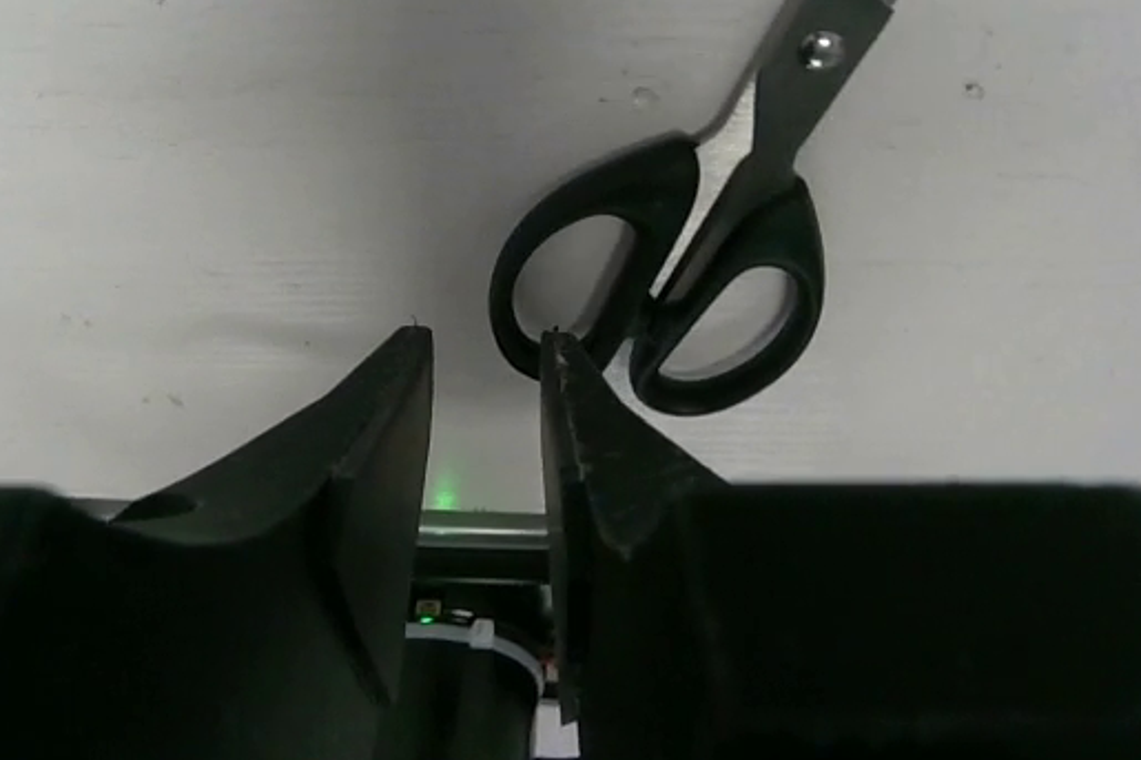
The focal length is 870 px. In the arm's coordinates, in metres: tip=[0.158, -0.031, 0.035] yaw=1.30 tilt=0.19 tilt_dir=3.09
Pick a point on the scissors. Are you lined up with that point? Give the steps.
Scissors: at (780, 187)
Spot straight below the gripper: (493, 261)
Gap right in the image: about 0.051 m
Gap up in the image: about 0.017 m
Image right, in the arm's axes = (cos(yaw), sin(yaw)) = (cos(1.30), sin(1.30)) = (0.267, 0.964)
Image up, in the arm's axes = (-sin(yaw), cos(yaw)) = (-0.964, 0.267)
Move = gap right * image right + gap up * image up = 0.051 * (0.267, 0.964) + 0.017 * (-0.964, 0.267) = (-0.003, 0.054) m
Goal = tip + move = (0.158, -0.031) + (-0.003, 0.054) = (0.155, 0.023) m
Length of the move = sqrt((-0.003)^2 + 0.054^2) = 0.054 m
Lined up (within 0.02 m)? 0.054 >= 0.02, so no
